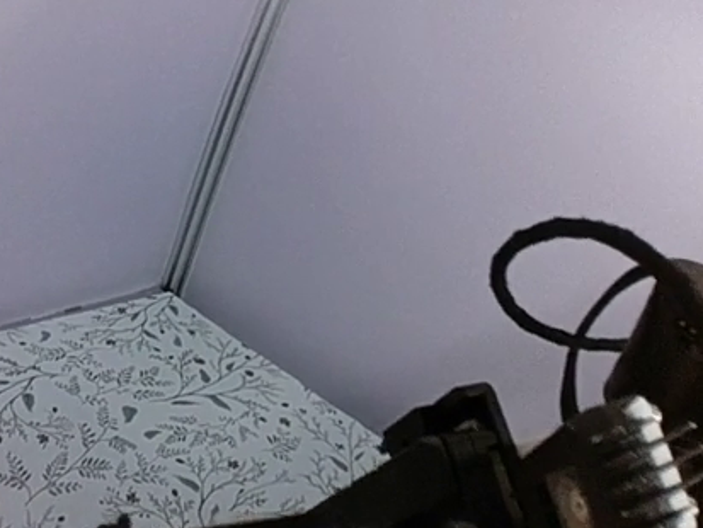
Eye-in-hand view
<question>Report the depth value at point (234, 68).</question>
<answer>I'd say 85.3 cm.</answer>
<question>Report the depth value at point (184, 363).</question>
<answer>I'd say 75.9 cm.</answer>
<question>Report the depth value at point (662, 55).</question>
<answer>I'd say 64.1 cm.</answer>
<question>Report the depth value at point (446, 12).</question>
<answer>I'd say 74.4 cm.</answer>
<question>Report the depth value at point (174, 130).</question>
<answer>I'd say 80.0 cm.</answer>
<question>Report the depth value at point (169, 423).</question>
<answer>I'd say 63.3 cm.</answer>
